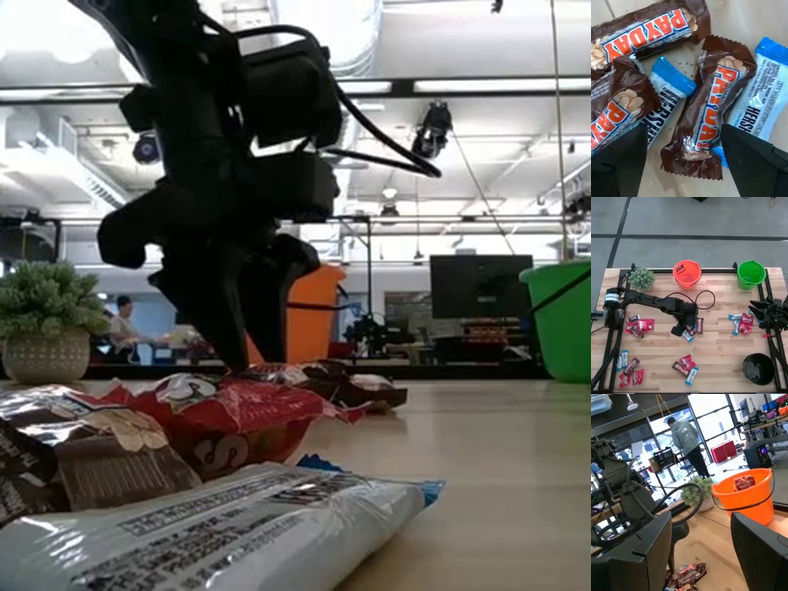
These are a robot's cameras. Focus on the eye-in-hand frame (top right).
Aligning the TCP with the PAYDAY bar at (712, 114) requires a shift to the right.
The z-distance from the camera to the PAYDAY bar at (712, 114) is 0.11m.
For the jaws to point directly at the PAYDAY bar at (712, 114), the camera frame direction is up.
